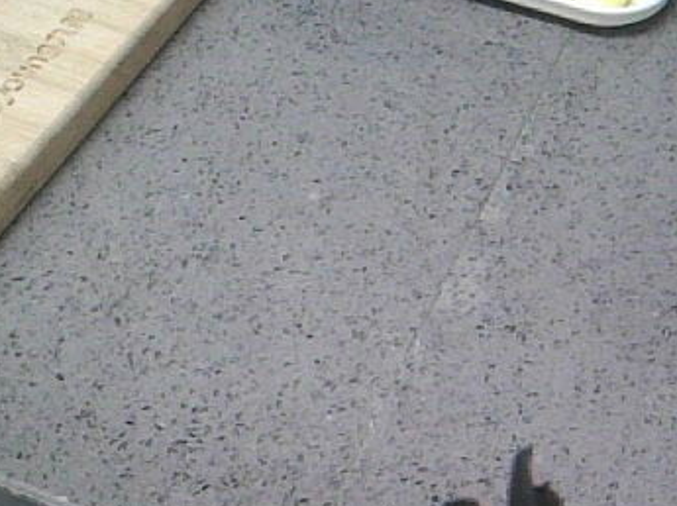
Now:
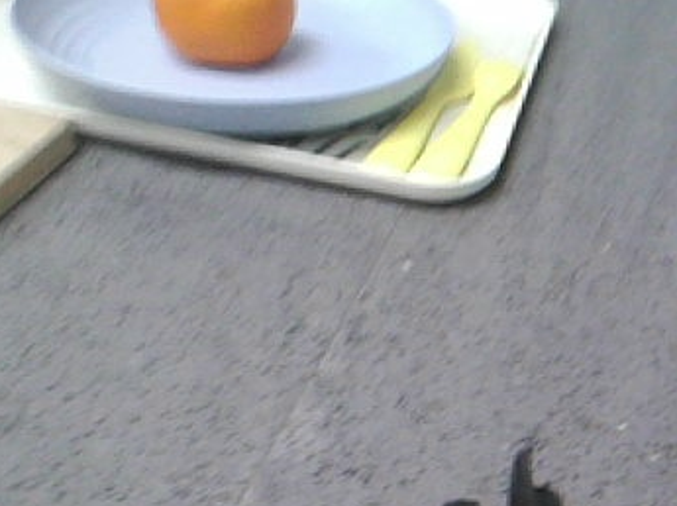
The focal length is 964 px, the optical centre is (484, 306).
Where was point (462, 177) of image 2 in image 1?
[632, 1]
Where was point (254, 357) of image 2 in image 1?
[422, 200]
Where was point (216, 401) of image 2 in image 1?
[389, 244]
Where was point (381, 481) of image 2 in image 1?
[538, 339]
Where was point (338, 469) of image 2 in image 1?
[499, 324]
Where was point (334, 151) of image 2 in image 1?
out of view
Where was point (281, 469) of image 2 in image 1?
[448, 320]
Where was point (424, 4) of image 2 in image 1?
out of view
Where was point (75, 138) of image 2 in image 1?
out of view
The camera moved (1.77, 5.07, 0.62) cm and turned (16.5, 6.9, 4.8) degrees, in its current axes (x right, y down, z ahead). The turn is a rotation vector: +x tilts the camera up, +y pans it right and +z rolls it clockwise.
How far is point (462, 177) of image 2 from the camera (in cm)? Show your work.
Match in image 1: (632, 1)
Lens distortion: small
Without the rotation = (632, 1) rotated by (-16.5, -6.9, -4.8) degrees = (497, 284)
Parallax in y = 284 - 177 = 107 px
Pixels from centre = 284 - 306 = -22 px
Depth = (focal length * move down - pixels from centre * move ahead) / parallax = (964 * 5.07 - (-22) * 0.62) / 107 = (4887.48 - (-13.64)) / 107 = 4901.12 / 107 = 45.8 cm
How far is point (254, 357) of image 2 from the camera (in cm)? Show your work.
Match in image 1: (422, 200)
Lens distortion: small
Without the rotation = (422, 200) rotated by (-16.5, -6.9, -4.8) degrees = (305, 491)
Parallax in y = 491 - 357 = 134 px
Pixels from centre = 491 - 306 = 185 px
Depth = (focal length * move down - pixels from centre * move ahead) / parallax = (964 * 5.07 - 185 * 0.62) / 134 = (4887.48 - 114.7) / 134 = 4772.78 / 134 = 35.6 cm
